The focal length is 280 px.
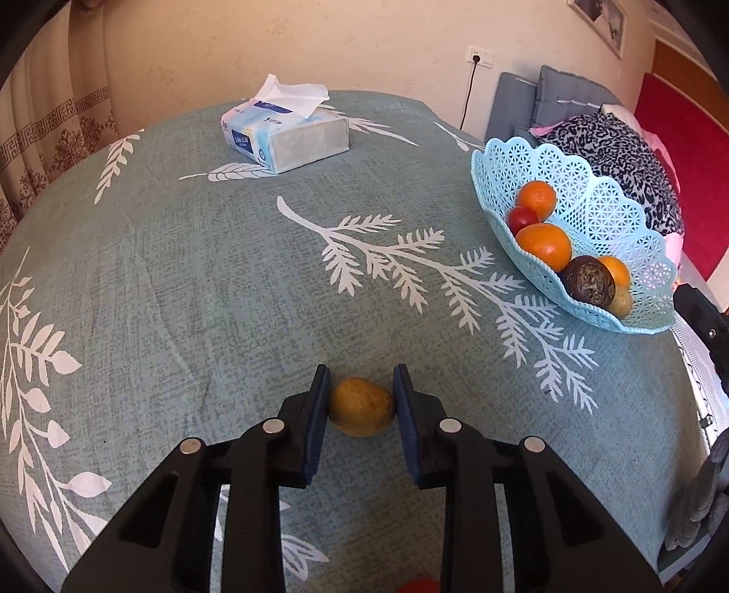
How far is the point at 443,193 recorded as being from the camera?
9.28 inches

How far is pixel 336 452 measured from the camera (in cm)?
10.8

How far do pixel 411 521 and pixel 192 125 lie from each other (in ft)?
1.523

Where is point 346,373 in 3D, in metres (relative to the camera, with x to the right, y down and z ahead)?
(-0.007, 0.034, 0.131)

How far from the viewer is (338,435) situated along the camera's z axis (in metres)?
0.113

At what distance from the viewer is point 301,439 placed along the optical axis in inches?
2.95

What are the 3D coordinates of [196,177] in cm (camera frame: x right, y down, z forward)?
(-16.3, -12.3, 22.4)

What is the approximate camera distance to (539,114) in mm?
999

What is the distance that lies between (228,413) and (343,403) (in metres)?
0.056

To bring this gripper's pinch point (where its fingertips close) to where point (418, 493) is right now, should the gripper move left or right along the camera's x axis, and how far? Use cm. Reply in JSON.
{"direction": "right", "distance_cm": 2.5}

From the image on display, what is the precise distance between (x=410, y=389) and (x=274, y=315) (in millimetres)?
83

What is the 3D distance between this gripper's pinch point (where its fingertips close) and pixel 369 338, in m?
0.021

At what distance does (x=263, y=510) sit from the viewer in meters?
0.046

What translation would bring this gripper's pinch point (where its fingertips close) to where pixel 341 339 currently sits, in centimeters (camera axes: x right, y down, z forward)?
(-1.0, -1.5, 1.1)

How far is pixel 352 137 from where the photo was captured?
0.291m

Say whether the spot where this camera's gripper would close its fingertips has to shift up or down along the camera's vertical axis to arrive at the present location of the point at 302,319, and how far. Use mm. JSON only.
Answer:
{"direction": "up", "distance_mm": 25}

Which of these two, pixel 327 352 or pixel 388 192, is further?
pixel 388 192

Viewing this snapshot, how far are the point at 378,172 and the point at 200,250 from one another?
0.564 feet

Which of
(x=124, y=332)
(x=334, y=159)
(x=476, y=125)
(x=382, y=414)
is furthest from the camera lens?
(x=476, y=125)

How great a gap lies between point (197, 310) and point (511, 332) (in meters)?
0.187

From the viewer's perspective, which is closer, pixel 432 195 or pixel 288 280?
pixel 288 280

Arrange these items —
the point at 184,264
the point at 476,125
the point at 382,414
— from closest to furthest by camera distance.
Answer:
the point at 382,414 < the point at 184,264 < the point at 476,125

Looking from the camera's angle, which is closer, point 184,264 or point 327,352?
point 327,352

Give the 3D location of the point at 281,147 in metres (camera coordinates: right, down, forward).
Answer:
(-0.070, -0.134, 0.212)

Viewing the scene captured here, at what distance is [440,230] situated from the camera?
0.205 m

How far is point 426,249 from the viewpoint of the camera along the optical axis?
188 mm

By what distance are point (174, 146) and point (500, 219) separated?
1.220 ft
